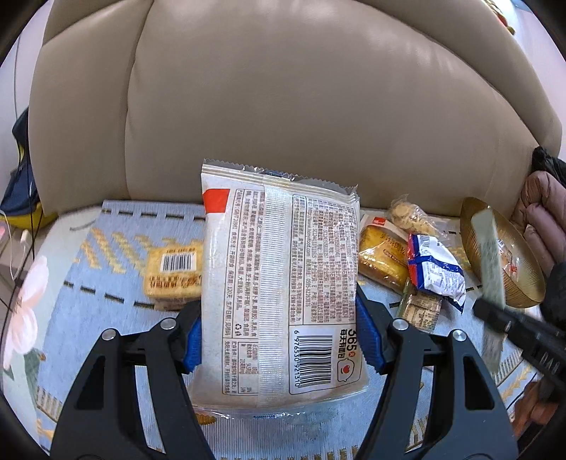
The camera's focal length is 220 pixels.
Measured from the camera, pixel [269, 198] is 10.0 centimeters away.
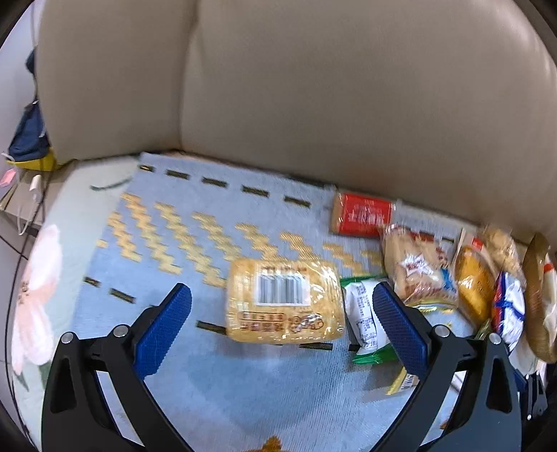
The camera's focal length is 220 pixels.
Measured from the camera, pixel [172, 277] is 18.0 centimeters away.
